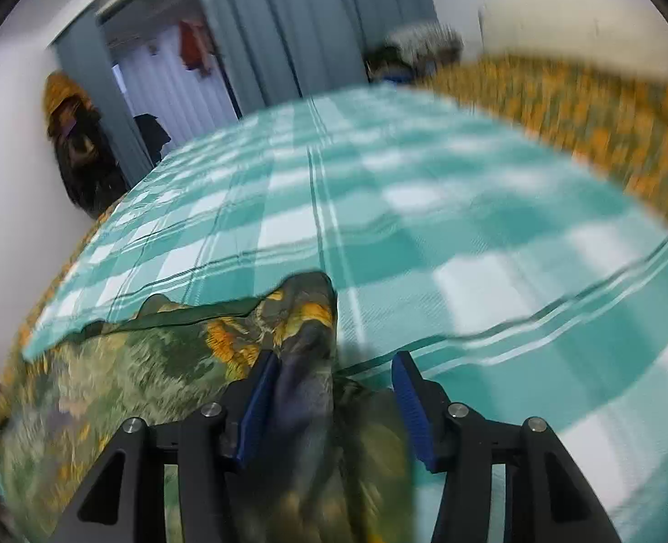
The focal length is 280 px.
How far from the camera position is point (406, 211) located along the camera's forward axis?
29.5 centimetres

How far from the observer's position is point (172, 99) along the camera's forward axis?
7.627ft

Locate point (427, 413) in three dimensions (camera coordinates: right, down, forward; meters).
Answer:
(0.028, 0.042, 0.073)

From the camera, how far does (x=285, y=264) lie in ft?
0.89

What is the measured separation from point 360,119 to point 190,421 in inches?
31.29

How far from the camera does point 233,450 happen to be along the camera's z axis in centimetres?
6.1

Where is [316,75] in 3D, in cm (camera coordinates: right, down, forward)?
(-15.2, -168.4, 197.8)

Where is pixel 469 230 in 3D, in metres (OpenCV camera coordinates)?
(0.132, -0.040, 0.248)

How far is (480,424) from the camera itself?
0.209ft

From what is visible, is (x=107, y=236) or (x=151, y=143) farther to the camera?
(x=151, y=143)

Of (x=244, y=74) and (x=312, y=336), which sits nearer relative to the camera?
(x=312, y=336)

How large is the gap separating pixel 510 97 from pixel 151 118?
10.910 feet

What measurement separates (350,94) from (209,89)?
2160 mm

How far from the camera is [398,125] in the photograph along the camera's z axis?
583 mm

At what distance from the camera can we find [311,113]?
977 millimetres

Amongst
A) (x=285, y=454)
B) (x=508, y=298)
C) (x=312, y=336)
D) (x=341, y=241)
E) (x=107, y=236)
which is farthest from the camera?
(x=107, y=236)

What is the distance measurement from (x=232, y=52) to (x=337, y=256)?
8.844 feet

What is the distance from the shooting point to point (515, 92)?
1.788 ft

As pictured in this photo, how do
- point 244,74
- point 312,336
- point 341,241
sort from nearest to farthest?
point 312,336, point 341,241, point 244,74

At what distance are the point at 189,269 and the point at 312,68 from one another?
93.50 inches

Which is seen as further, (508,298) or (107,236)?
(107,236)

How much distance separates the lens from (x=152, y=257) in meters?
0.38

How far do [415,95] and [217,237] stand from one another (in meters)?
0.95
